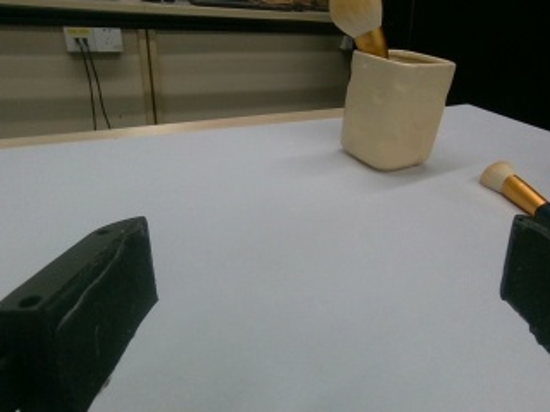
[request] Where along the depth axis is the surface at (234, 210), counting from the camera (centimeters)? Use a full sentence.
[reply] From the lens, the surface at (234, 210) is about 30.2 centimeters away.
[request] what is distance between the surface at (440, 184) and the surface at (107, 170)
(in centimeters) Use a full sentence.
[reply] Between the surface at (440, 184) and the surface at (107, 170), the distance is 32.0 centimeters.
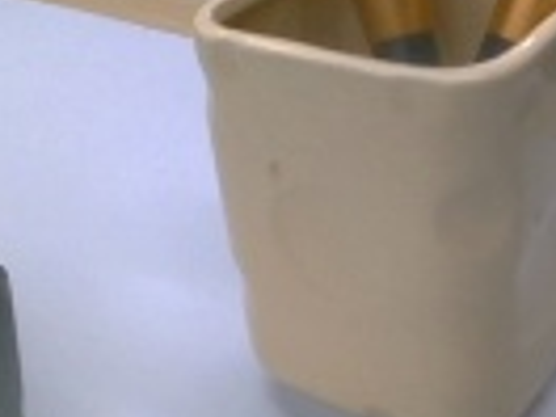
[request] Where along the depth axis is the surface at (478, 166), counting from the camera (centimeters)? Use a full sentence.
[reply] From the lens, the surface at (478, 166) is about 17.8 centimeters away.
[request] what is distance between the surface at (115, 174) and the surface at (86, 414)
(in centimeters) Use a full sentence.
[reply] Between the surface at (115, 174) and the surface at (86, 414), the distance is 13.4 centimeters.
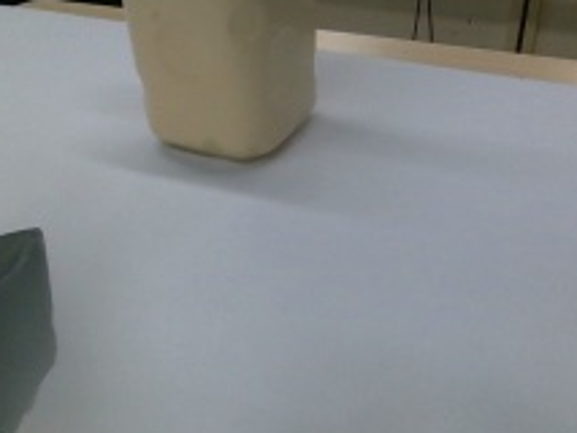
[request] Where along the depth axis is the surface at (361, 366), counting from the camera (centimeters)? Use a full sentence.
[reply] From the lens, the surface at (361, 366) is about 20.4 centimeters away.
[request] what is distance between the surface at (264, 60) and the surface at (280, 399)
(in centimeters) Use a full sentence.
[reply] Between the surface at (264, 60) and the surface at (280, 399), the distance is 16.4 centimeters.
